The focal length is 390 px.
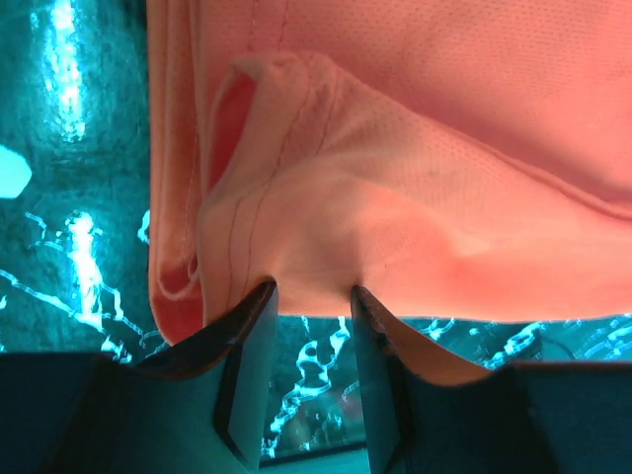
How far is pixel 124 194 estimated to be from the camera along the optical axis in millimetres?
107

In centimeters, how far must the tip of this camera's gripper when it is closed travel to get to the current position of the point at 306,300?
0.6

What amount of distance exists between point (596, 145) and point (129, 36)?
0.482ft

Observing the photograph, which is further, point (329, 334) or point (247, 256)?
point (329, 334)

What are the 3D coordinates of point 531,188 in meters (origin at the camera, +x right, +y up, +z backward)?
(0.075, 0.018, -0.133)

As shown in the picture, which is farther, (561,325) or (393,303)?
(561,325)

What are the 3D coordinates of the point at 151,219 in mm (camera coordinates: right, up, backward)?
(-49, 6, -114)

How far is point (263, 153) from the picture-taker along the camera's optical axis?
103 mm

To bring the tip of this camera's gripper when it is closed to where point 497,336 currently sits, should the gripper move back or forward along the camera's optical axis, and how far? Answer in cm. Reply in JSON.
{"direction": "forward", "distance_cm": 11.4}

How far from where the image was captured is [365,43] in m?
0.089

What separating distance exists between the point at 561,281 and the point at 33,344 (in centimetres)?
24.3

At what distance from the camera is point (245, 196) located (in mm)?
111

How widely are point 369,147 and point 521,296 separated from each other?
142mm

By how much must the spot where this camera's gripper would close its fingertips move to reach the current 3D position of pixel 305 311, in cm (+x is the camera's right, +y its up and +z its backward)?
(-0.3, -1.0, -0.8)

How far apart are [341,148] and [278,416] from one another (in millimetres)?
227

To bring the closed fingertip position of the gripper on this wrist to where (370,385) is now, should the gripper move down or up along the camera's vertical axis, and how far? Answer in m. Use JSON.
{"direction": "down", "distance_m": 0.018}

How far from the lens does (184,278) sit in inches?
5.16

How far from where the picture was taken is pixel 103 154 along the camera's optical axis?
97mm

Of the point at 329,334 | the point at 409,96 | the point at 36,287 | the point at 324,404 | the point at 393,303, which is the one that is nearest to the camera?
the point at 409,96

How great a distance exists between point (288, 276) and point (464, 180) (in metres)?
0.068

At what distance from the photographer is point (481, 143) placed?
0.383ft

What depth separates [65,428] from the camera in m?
0.033

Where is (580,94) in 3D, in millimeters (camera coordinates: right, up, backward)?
(78, 43, -113)

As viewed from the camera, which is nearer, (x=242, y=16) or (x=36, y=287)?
(x=242, y=16)

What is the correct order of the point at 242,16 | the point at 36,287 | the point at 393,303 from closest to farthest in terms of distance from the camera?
the point at 242,16 < the point at 36,287 < the point at 393,303

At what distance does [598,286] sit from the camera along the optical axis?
0.701 feet

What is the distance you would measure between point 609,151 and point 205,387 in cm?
15.5
